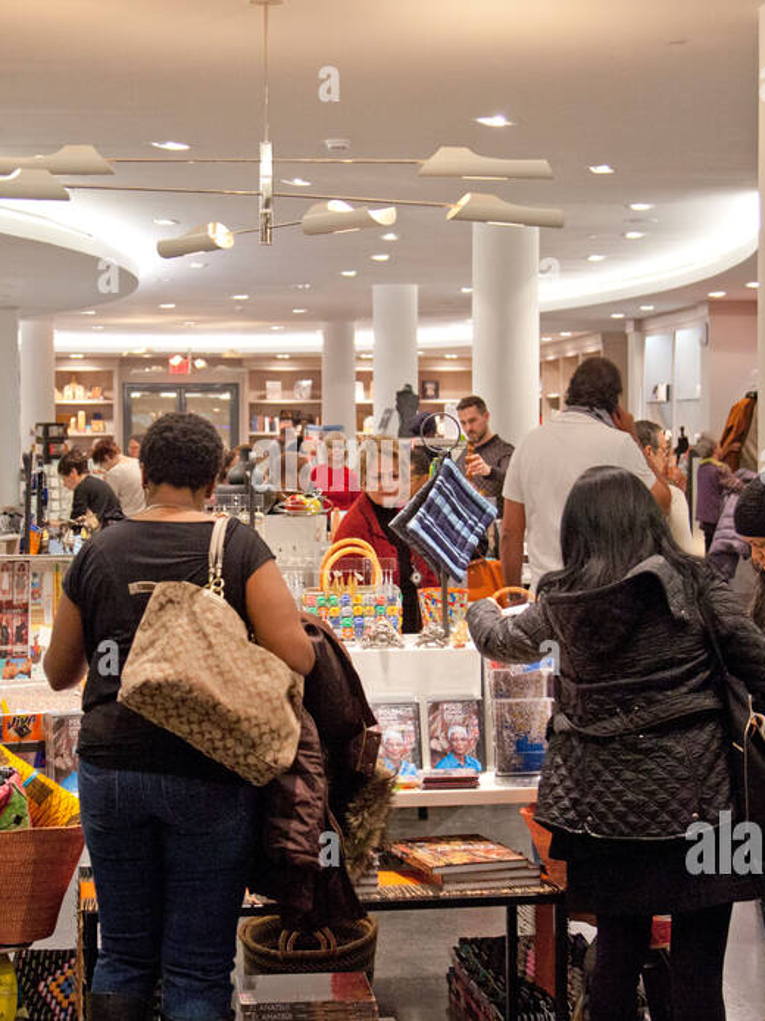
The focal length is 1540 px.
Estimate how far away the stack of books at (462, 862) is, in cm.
396.5
